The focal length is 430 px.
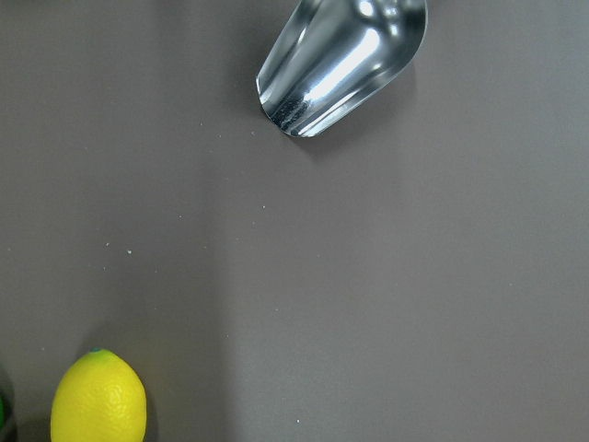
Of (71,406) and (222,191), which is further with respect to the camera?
(222,191)

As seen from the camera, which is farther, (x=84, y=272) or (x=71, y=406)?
(x=84, y=272)

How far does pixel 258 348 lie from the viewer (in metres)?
0.36

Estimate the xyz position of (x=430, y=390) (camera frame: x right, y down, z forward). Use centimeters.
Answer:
(11.3, 14.4, 35.8)

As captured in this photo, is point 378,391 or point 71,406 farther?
point 378,391

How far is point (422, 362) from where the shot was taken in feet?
1.18

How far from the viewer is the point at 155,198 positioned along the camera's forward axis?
358mm

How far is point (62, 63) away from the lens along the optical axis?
359 mm

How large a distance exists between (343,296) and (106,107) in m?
0.26

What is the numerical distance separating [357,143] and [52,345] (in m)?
0.31

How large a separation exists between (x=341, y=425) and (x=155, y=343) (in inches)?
6.72

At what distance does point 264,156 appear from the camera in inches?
14.15

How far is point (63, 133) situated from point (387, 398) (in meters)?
0.35

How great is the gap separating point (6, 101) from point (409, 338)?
15.53 inches

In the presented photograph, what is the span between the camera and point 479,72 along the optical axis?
1.188ft

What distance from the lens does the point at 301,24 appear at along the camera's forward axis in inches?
13.13

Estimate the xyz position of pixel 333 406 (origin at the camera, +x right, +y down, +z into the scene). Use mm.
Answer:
(32, 157, 357)

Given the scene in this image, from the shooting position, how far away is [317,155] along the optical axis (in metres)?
0.36

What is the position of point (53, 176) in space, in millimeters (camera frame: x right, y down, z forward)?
(-203, -36, 357)

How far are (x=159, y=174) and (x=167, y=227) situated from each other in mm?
46

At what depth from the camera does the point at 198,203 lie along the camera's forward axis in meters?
0.36
